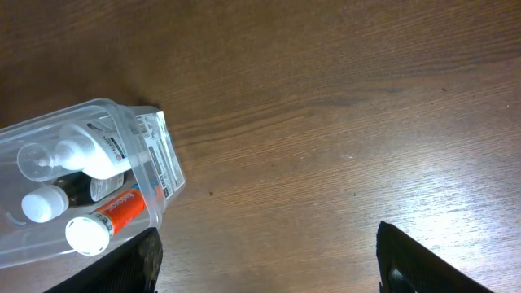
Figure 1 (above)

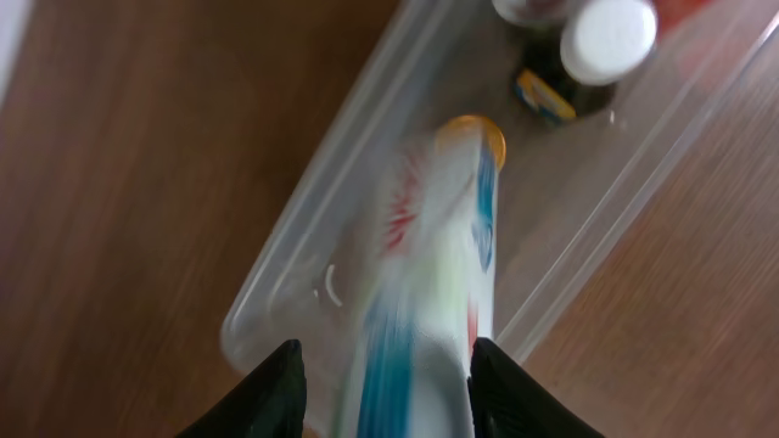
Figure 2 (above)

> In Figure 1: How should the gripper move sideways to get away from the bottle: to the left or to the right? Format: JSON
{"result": "right"}
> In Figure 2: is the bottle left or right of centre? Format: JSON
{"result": "right"}
